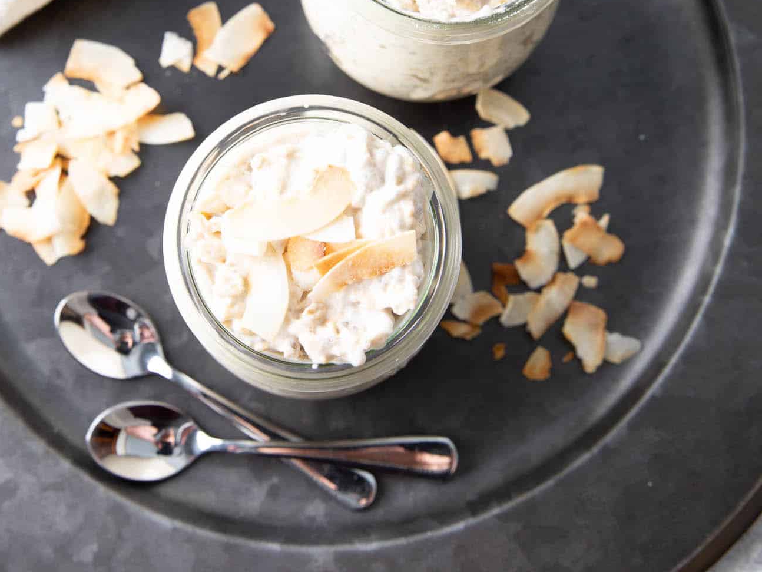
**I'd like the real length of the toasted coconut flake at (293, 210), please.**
1.3 in.

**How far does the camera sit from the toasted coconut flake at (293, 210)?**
14.3 in.

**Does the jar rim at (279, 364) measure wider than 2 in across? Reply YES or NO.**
YES.

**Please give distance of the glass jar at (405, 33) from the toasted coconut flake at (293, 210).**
2.4 in.

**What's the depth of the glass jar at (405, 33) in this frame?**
15.2 in.

